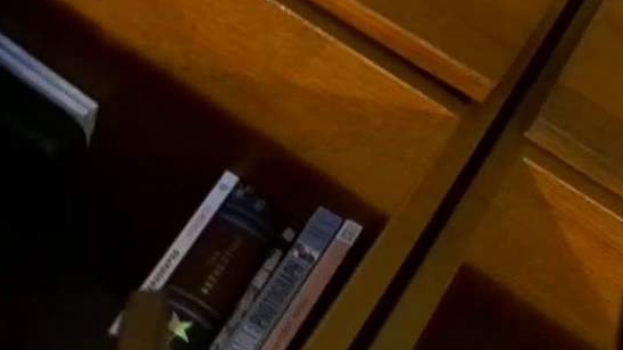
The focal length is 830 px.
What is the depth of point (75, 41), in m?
0.59
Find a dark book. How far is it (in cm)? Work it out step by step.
Location: (210, 278)
Edges: (177, 267), (236, 304)
Size in pixels = √((236 - 177)² + (304 - 267)²) = 70 px
True size ≈ 4.4 cm
Depth = focal length · true size / size in pixels = 830 · 4.4 / 70 = 52.2 cm
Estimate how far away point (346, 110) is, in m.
0.50
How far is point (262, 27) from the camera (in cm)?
49.9
